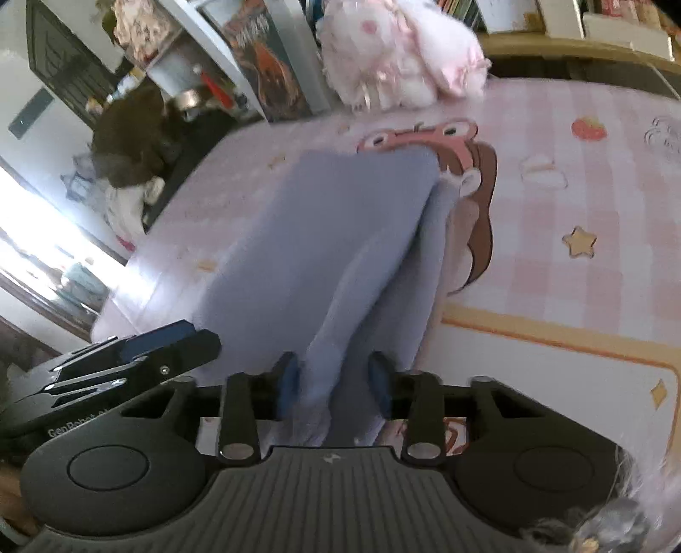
how far away is point column 499, row 185 from the camera in this shot
In centimetres, please.
=> About 21.9 cm from the camera.
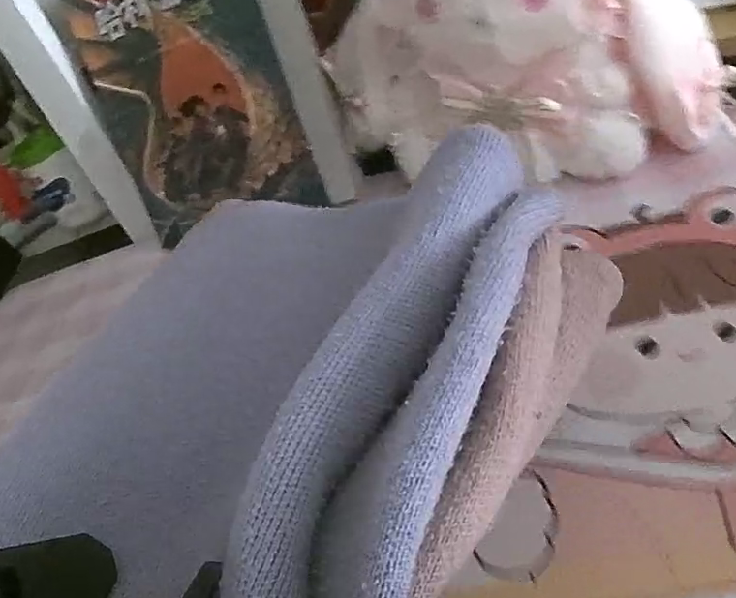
how far away is point column 662, row 164 from the camera in this shot
In centimetres, please.
=> About 40.0 cm from the camera.
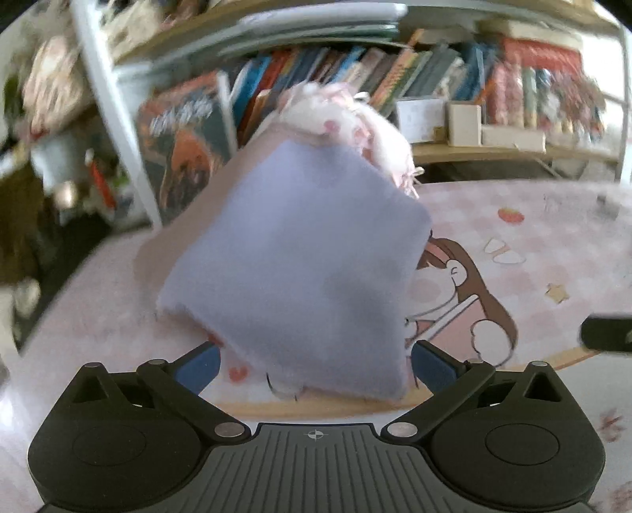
how far away is point column 445, row 149 from the camera in this shot
In centimetres, please.
=> About 41.0 cm from the camera.
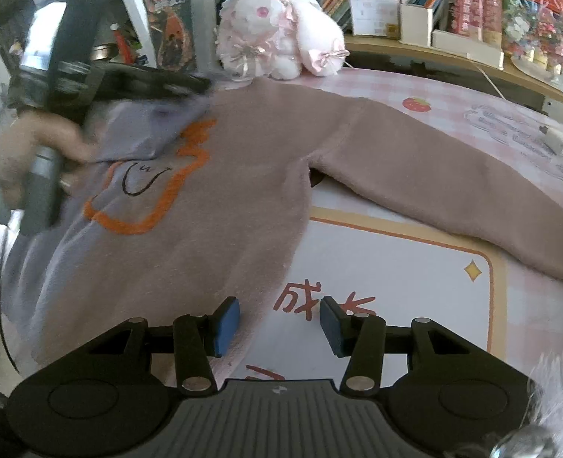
how far away is point column 405, row 102 from the camera in this shot
In centimetres, please.
=> About 30.0 cm from the camera.
